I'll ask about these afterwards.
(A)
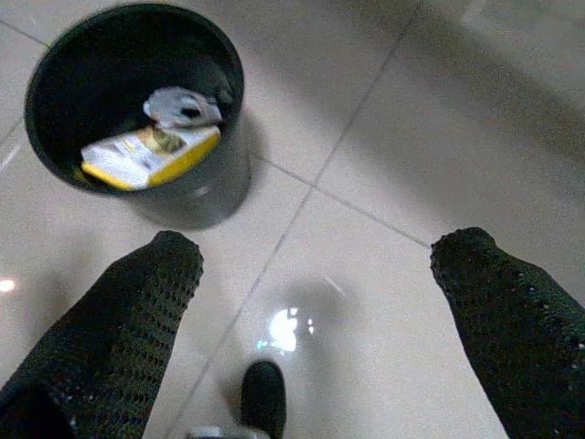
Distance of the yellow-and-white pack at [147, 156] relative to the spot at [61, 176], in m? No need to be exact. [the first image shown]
0.11
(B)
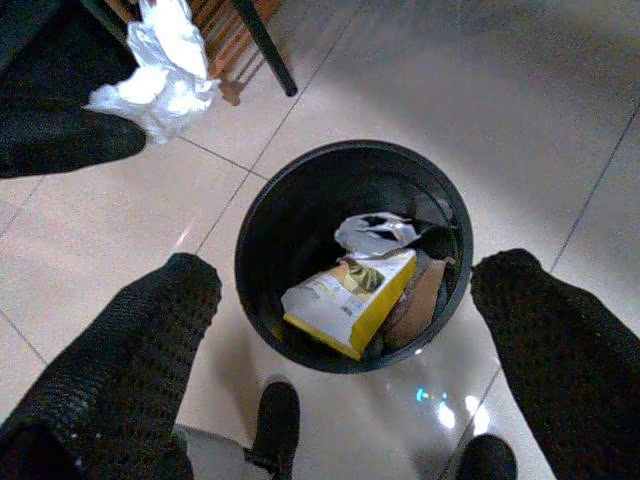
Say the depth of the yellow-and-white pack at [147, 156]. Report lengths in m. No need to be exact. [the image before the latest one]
0.50
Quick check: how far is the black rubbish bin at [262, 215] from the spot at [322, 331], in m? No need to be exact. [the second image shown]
0.15
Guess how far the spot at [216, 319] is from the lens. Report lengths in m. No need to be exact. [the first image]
0.60
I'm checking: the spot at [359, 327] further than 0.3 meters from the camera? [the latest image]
Yep
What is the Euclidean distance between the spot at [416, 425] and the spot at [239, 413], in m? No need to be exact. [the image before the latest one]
0.27
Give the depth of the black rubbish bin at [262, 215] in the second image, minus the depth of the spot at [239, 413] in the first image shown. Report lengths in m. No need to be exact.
-0.08
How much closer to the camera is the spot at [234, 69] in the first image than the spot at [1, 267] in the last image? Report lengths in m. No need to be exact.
0.53
